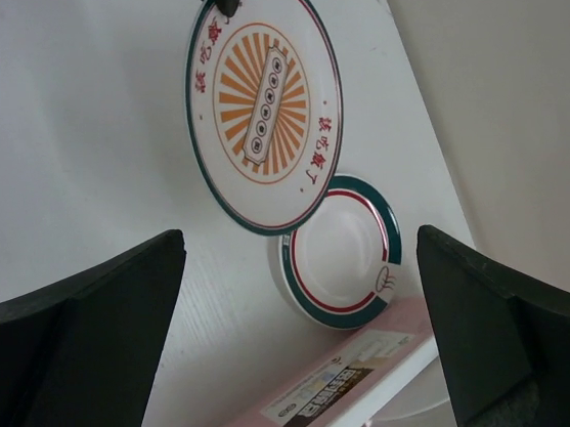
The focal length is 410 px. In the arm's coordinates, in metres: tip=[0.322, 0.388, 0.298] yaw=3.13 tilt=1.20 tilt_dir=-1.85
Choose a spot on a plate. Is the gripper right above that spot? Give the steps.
Plate: at (263, 86)
Where the gripper would land: (143, 266)
Gap right in the picture ≈ 0.033 m
Gap up in the picture ≈ 0.114 m
Picture right, in the arm's axes = (cos(yaw), sin(yaw)) = (cos(3.13), sin(3.13)) = (-1.000, 0.012)
Picture up, in the arm's axes = (-sin(yaw), cos(yaw)) = (-0.012, -1.000)
Move = gap right × picture right + gap up × picture up = 0.033 × (-1.000, 0.012) + 0.114 × (-0.012, -1.000) = (-0.034, -0.114) m
New position = tip + move = (0.322, 0.388) + (-0.034, -0.114) = (0.288, 0.274) m
Length of the move = √((-0.034)² + (-0.114)²) = 0.119 m
Lined up (within 0.02 m)? 0.119 ≥ 0.02, so no
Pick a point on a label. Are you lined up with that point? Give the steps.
Label: at (299, 407)
Where the gripper would land: (143, 266)
Gap right in the picture ≈ 0.122 m
Gap up in the picture ≈ -0.119 m
Picture right, in the arm's axes = (cos(yaw), sin(yaw)) = (cos(3.13), sin(3.13)) = (-1.000, 0.012)
Picture up, in the arm's axes = (-sin(yaw), cos(yaw)) = (-0.012, -1.000)
Move = gap right × picture right + gap up × picture up = 0.122 × (-1.000, 0.012) + (-0.119) × (-0.012, -1.000) = (-0.121, 0.120) m
New position = tip + move = (0.322, 0.388) + (-0.121, 0.120) = (0.201, 0.508) m
Length of the move = √((-0.121)² + 0.120²) = 0.170 m
Lined up (within 0.02 m)? 0.170 ≥ 0.02, so no
